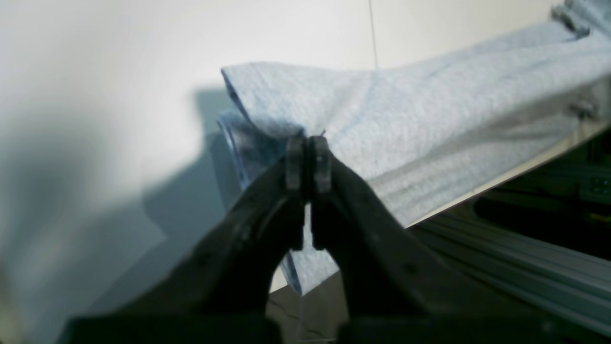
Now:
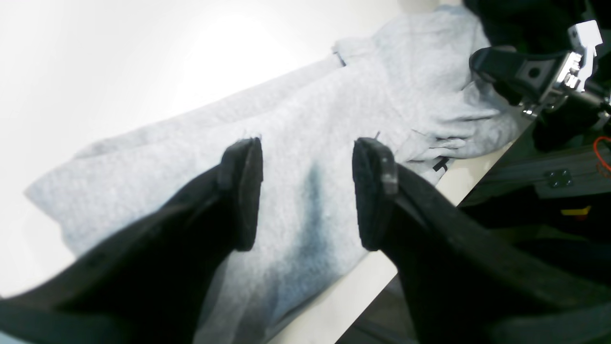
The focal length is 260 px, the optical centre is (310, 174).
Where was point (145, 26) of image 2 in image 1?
out of view
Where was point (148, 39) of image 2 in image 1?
out of view
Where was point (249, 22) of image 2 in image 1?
out of view
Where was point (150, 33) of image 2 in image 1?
out of view
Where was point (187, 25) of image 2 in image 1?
out of view
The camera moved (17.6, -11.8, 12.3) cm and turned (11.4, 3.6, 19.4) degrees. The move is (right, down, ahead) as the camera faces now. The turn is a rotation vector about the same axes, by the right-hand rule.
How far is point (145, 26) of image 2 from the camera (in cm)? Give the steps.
Match in image 1: out of view, so can't triangulate
Estimated depth ~ 17.4 cm
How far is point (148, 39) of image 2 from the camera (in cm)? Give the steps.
Match in image 1: out of view, so can't triangulate
Estimated depth ~ 17.3 cm
